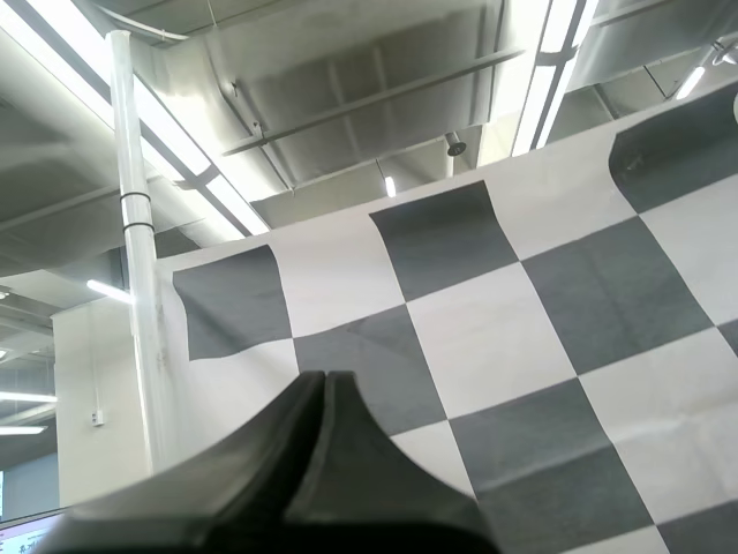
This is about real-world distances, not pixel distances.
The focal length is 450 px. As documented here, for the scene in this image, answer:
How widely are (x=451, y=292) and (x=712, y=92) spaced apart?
0.421 metres

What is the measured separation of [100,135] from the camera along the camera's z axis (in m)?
2.176

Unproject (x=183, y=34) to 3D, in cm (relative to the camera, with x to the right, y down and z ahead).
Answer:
(-84.4, -105.8, 194.0)

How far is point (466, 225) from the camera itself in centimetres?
62.1

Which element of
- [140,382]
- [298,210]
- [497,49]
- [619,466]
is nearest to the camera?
[619,466]

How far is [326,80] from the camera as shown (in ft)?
7.213

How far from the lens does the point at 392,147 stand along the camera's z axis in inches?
112.91

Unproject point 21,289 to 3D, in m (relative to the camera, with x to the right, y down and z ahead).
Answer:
(-3.000, 0.110, 3.742)

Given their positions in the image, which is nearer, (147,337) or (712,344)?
(712,344)

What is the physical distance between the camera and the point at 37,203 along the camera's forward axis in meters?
2.513

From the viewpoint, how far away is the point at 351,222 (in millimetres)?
653

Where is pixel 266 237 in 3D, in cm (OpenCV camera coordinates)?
(-16.4, -5.8, 66.9)

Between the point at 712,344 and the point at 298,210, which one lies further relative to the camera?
the point at 298,210

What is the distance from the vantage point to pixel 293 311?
61.9 centimetres

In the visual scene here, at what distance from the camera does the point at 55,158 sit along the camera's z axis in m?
2.245

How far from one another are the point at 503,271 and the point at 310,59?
1.852 metres

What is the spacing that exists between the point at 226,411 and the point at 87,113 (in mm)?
2080

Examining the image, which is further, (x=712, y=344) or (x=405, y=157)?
(x=405, y=157)

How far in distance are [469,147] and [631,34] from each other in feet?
4.150

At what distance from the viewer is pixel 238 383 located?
0.588 meters

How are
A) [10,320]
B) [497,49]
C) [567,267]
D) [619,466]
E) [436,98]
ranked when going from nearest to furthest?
[619,466], [567,267], [497,49], [436,98], [10,320]

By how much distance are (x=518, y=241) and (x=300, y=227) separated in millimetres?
310

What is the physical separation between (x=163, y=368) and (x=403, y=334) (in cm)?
32.7
